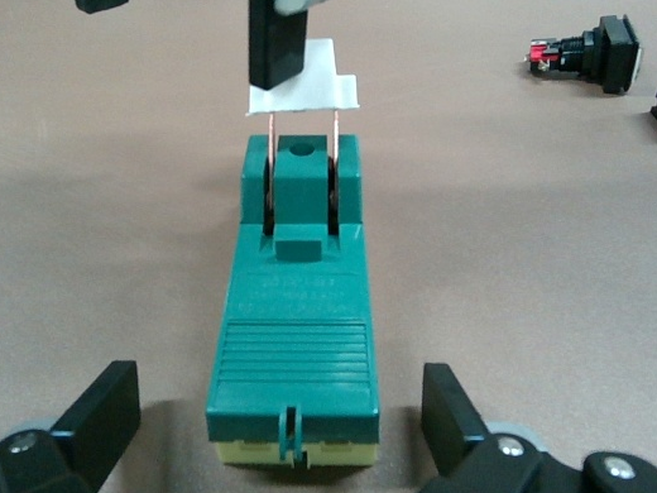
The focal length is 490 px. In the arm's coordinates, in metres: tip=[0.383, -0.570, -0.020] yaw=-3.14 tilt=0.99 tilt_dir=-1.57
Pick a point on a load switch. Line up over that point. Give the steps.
Load switch: at (297, 330)
Where the gripper would land: (281, 392)
Gap right in the picture ≈ 0.007 m
Gap up in the picture ≈ -0.004 m
Picture right, in the arm's axes = (cos(yaw), sin(yaw)) = (cos(-3.14), sin(-3.14)) = (-1.000, -0.002)
Picture up, in the arm's axes = (-sin(yaw), cos(yaw)) = (0.002, -1.000)
Move = gap right · picture right + gap up · picture up = 0.007 · (-1.000, -0.002) + (-0.004) · (0.002, -1.000) = (-0.007, 0.004) m
Goal = tip + move = (0.383, -0.570) + (-0.007, 0.004) = (0.376, -0.566) m
Length of the move = √((-0.007)² + 0.004²) = 0.008 m
Already lined up (within 0.02 m)? 0.008 < 0.02, so yes
